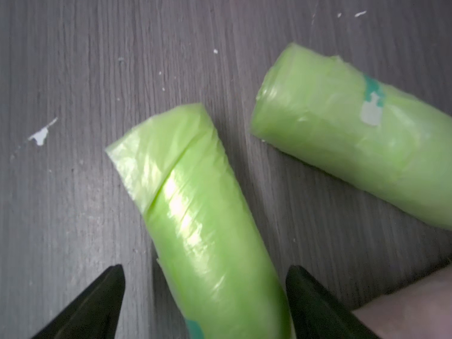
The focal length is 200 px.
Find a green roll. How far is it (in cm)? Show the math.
Pixel: (196, 204)
Edges: (157, 257), (251, 214)
Size in the image = sqrt((251 - 157)**2 + (257 - 214)**2) = 103 px
Actual size ~ 4.6 cm
Depth = focal length * actual size / size in the image = 200 * 4.6 / 103 = 8.9 cm
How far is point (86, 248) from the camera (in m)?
0.121
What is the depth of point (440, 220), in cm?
10.9
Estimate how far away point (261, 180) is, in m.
0.133
